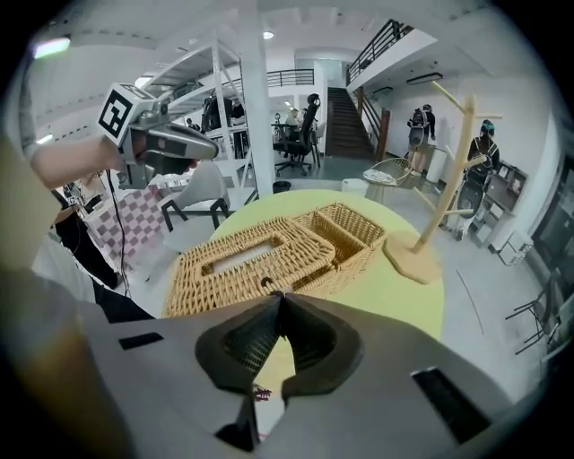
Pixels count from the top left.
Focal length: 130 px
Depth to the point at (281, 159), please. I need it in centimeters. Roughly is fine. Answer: 225
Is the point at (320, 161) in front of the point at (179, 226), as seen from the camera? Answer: no
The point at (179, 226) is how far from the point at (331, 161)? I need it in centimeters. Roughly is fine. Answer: 282
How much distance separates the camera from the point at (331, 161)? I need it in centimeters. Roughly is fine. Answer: 260
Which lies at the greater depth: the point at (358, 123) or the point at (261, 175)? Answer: point at (358, 123)
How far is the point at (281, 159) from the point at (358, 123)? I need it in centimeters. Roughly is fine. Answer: 319
